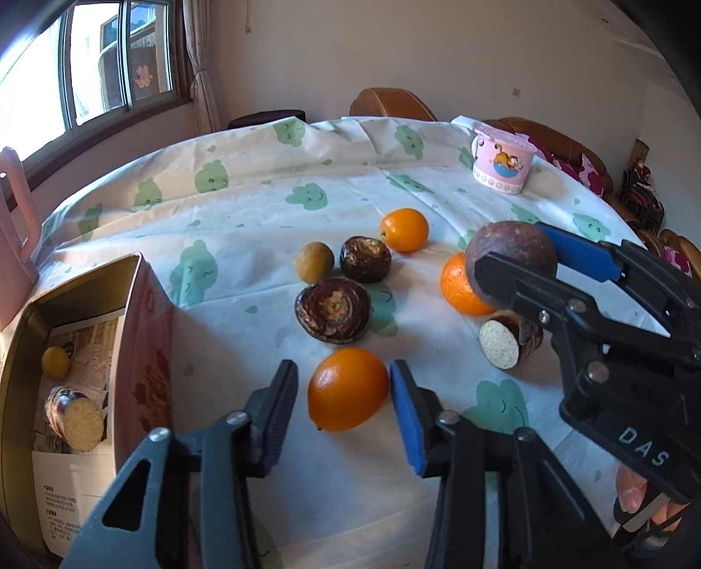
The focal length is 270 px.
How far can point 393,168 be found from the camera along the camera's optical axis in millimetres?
335

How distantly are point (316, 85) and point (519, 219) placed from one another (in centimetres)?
230.4

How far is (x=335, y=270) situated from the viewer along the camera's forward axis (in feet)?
0.616

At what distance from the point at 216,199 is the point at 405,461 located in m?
0.304

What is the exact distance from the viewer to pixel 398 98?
1061 mm

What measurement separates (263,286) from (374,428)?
4.56 inches

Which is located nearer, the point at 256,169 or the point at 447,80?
the point at 256,169

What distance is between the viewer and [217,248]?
0.662ft

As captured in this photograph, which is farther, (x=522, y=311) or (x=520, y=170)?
(x=520, y=170)

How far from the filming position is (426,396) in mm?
88

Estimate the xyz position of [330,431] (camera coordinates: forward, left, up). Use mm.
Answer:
(107, 5, -57)

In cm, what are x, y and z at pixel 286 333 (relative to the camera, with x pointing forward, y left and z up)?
(15.3, 3.3, -2.0)

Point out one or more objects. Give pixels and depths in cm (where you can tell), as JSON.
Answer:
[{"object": "small yellow fruit", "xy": [55, 361]}, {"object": "orange", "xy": [347, 388], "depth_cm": 10.0}, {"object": "desk", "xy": [263, 210], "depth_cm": 25.2}]

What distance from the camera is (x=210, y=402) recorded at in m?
0.121

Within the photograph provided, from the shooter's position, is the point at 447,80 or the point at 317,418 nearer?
the point at 317,418

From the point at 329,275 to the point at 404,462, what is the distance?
0.123 meters

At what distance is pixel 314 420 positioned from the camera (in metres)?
0.105

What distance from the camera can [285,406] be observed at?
0.305 feet
